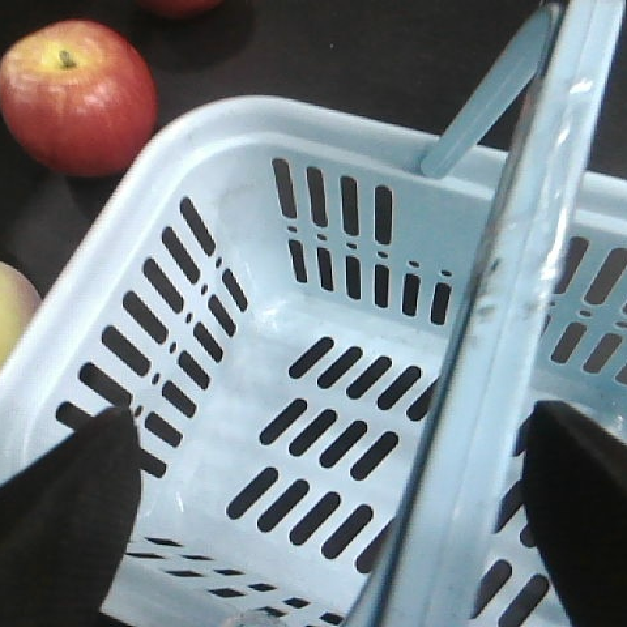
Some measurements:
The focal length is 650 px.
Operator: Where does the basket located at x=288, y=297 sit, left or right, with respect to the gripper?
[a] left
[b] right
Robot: [a] left
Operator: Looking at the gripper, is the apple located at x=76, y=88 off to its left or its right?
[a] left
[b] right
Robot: [a] left
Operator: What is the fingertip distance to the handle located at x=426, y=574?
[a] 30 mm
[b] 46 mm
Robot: [a] 30 mm
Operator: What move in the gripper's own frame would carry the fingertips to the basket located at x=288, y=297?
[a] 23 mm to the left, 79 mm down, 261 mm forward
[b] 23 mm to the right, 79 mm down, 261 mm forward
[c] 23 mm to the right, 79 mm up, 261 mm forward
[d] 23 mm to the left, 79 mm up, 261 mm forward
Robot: [a] 23 mm to the left, 79 mm down, 261 mm forward
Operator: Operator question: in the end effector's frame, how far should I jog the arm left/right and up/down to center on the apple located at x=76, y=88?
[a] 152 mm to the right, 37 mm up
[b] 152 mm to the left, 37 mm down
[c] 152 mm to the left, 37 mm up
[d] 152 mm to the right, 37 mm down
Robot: [c] 152 mm to the left, 37 mm up
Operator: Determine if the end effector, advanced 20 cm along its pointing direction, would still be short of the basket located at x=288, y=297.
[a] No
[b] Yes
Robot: [b] Yes
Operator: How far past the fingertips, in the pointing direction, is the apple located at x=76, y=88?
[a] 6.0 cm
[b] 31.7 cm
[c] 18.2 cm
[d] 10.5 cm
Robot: [b] 31.7 cm
